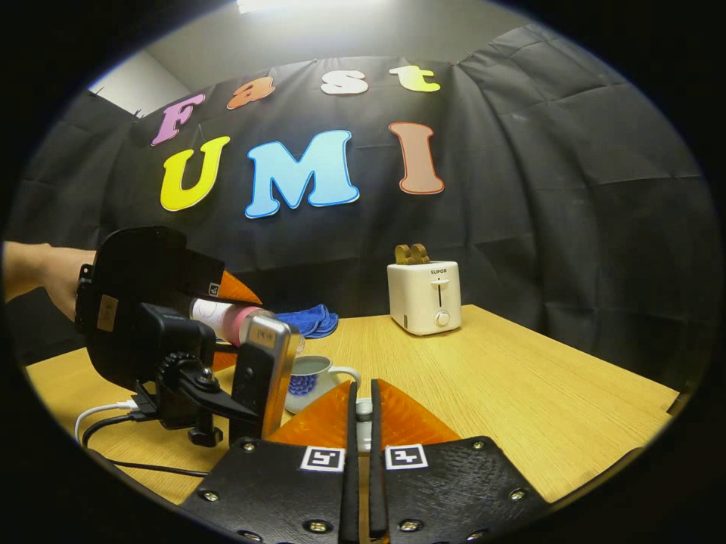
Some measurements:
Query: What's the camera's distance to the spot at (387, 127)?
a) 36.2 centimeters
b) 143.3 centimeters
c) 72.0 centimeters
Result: c
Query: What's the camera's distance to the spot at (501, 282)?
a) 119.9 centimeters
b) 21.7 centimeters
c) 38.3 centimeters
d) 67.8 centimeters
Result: d
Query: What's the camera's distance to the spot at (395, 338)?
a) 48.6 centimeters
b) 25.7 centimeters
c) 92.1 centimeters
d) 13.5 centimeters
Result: a
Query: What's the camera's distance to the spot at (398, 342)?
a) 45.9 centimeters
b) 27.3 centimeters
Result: a
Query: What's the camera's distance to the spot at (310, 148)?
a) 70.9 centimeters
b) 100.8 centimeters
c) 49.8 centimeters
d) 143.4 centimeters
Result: a
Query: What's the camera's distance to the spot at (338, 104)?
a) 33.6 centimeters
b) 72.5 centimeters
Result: b
